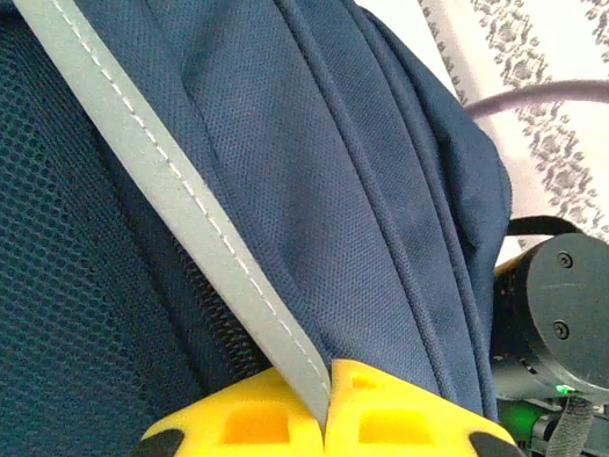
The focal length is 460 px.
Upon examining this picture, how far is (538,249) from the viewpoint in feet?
0.542

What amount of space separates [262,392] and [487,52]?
28.72 inches

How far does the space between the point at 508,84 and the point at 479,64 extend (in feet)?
0.181

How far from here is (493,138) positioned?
725mm

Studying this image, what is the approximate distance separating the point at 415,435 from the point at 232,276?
0.038m

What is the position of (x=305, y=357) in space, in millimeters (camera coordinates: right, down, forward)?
(0, 20, 71)

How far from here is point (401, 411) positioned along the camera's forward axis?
72mm

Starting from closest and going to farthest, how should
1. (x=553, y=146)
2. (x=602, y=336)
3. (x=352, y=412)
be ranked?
(x=352, y=412), (x=602, y=336), (x=553, y=146)

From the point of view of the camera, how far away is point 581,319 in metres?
0.158

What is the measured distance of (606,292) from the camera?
0.540ft

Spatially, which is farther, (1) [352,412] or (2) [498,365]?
(2) [498,365]

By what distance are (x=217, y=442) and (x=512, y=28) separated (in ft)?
2.398

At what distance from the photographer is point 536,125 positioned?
26.44 inches

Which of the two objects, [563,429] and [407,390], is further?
[563,429]

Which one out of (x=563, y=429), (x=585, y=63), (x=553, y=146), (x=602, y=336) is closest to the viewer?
(x=602, y=336)

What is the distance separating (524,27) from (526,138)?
0.536ft

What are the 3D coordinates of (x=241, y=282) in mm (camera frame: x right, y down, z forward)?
(-9, 8, 69)

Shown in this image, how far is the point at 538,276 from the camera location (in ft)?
0.525

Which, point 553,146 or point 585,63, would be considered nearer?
point 585,63

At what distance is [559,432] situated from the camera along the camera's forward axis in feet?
0.653

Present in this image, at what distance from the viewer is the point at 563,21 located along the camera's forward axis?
23.36 inches

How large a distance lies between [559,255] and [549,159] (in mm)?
596

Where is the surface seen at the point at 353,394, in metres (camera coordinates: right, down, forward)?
(0.008, 0.027, 0.074)
